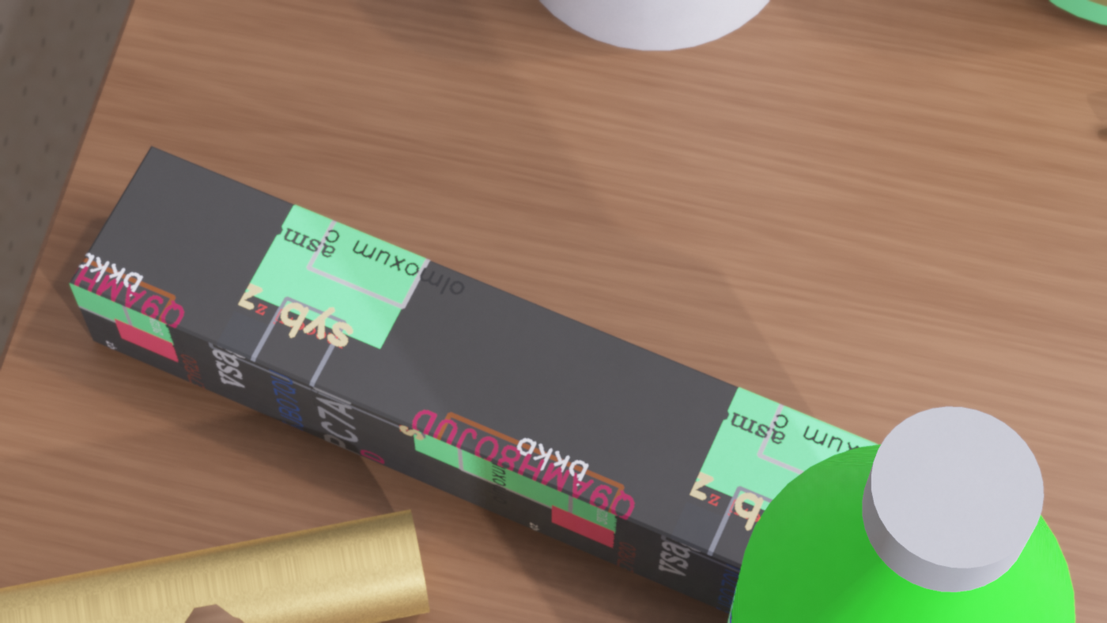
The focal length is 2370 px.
Need the closer of point (748,597) and point (435,288) to the camera.
Point (748,597)

I'd like to know the distance between the box @ (443,376) and point (235,316). Use mm.
About 57 mm

Checking: how far is the box @ (443,376) from my camera right now (mm)?
About 606 mm

